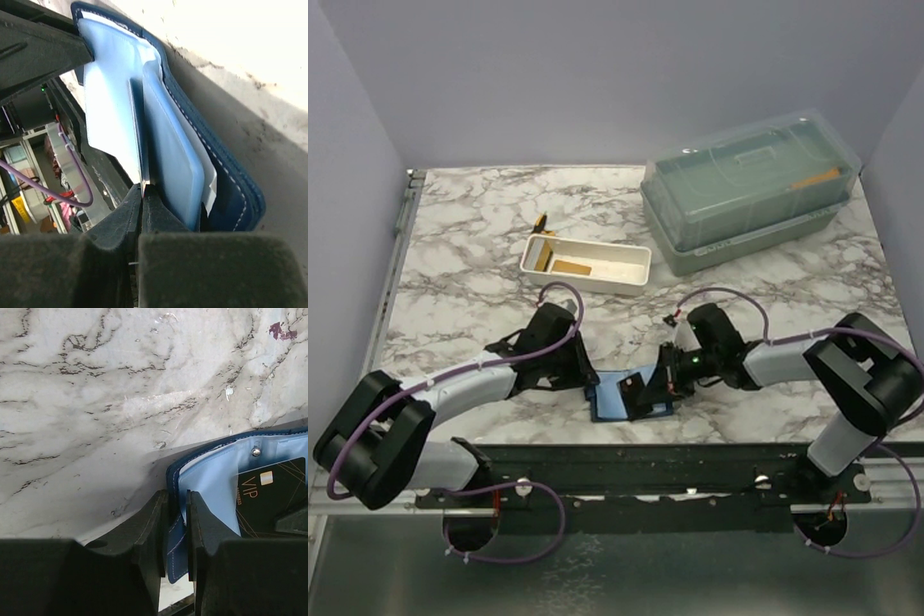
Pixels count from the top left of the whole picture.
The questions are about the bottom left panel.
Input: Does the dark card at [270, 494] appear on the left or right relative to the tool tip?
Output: right
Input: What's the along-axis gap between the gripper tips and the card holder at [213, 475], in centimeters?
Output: 1.7 centimeters
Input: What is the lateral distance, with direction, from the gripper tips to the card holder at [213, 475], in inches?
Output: right: 0.9 inches
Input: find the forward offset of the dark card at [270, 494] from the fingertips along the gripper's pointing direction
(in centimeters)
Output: 2.2 centimeters
